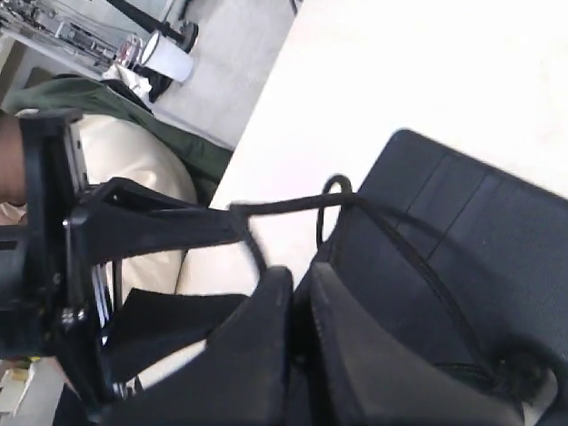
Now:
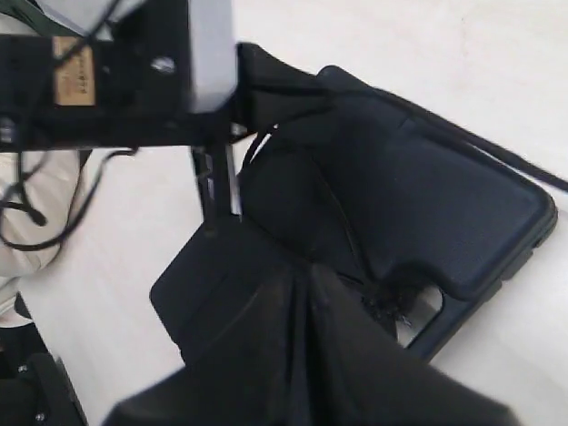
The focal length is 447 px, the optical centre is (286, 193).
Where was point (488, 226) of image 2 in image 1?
out of view
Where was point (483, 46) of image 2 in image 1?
out of view
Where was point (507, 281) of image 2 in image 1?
out of view
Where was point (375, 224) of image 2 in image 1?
[464, 294]
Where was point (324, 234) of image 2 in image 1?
[409, 307]
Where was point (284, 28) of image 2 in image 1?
[357, 102]
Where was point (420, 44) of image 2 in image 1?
[497, 98]
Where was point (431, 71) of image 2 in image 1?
[513, 124]
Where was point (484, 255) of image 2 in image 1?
out of view
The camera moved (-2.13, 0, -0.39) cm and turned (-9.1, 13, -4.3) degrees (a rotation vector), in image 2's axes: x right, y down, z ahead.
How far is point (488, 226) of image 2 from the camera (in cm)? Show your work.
Match in image 1: out of view, so can't triangulate
Depth ≈ 27.0 cm
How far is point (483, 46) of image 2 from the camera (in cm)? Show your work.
Match in image 1: out of view, so can't triangulate
Depth ≈ 36.8 cm
